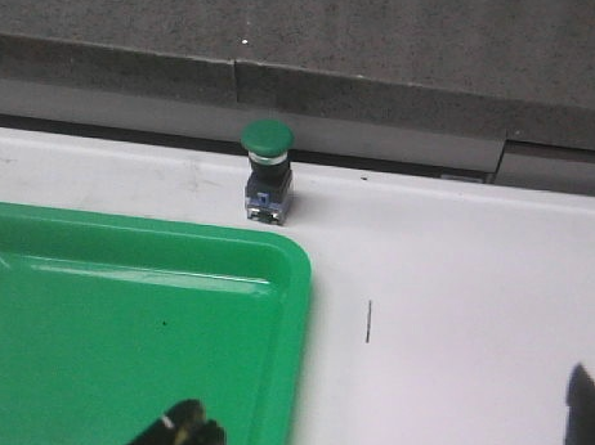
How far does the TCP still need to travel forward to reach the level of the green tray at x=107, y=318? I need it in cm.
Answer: ~29.3 centimetres
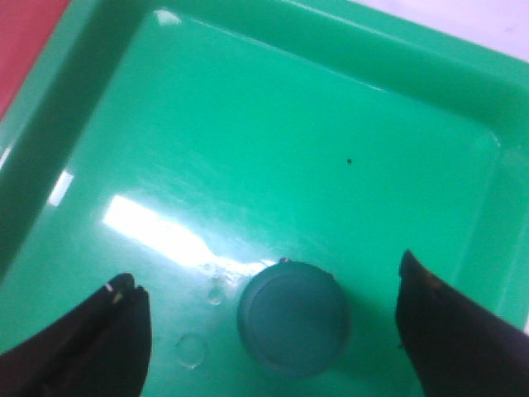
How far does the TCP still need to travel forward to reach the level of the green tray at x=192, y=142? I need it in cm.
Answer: ~13.5 centimetres
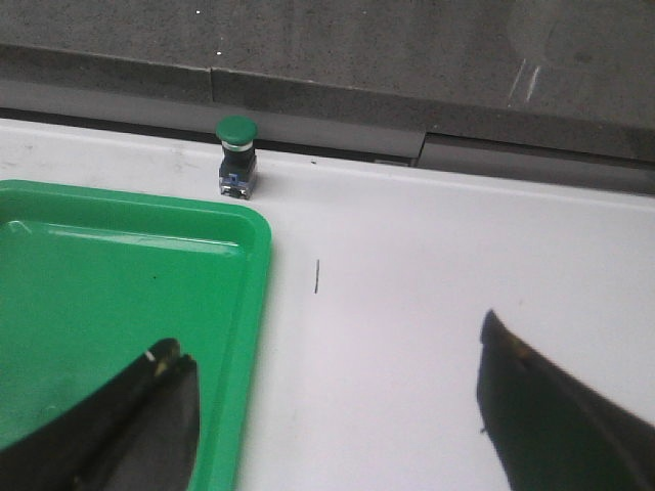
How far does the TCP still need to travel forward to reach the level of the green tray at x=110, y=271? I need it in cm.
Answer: ~29.5 centimetres
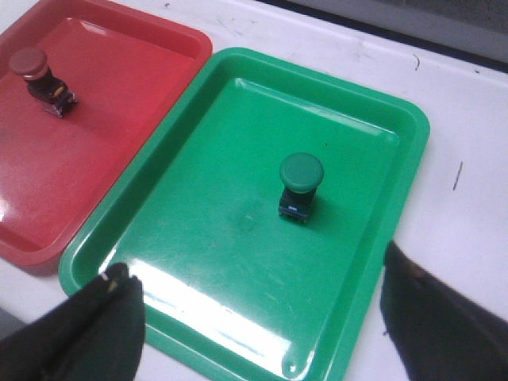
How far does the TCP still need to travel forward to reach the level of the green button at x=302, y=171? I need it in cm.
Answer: ~21.8 centimetres
